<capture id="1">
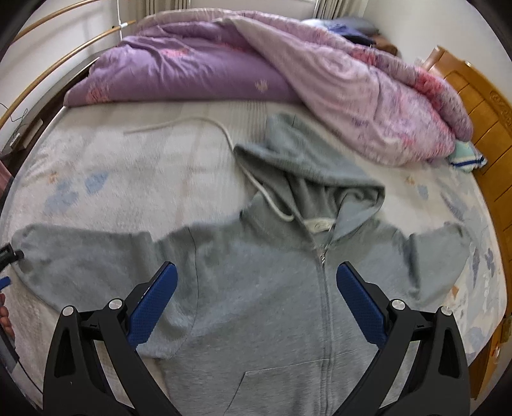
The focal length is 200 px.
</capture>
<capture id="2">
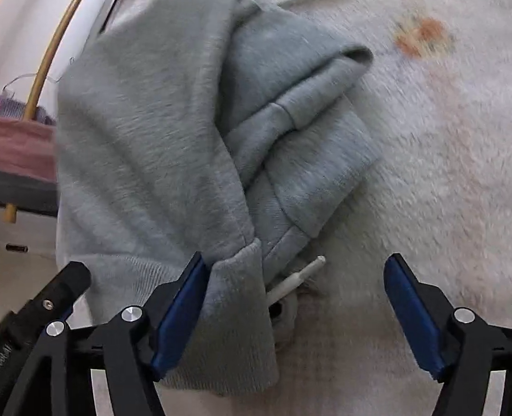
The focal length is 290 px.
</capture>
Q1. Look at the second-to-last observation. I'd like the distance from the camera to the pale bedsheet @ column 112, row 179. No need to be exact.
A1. approximately 297 mm

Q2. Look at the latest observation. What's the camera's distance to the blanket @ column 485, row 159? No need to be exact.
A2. approximately 92 mm

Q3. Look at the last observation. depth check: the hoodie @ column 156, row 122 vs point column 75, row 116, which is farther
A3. point column 75, row 116

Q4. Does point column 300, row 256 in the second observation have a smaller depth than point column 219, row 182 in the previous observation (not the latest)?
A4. yes

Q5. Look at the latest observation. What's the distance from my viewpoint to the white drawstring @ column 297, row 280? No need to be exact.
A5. approximately 126 mm

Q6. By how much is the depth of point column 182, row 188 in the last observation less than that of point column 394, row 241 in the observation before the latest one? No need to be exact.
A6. 201 mm

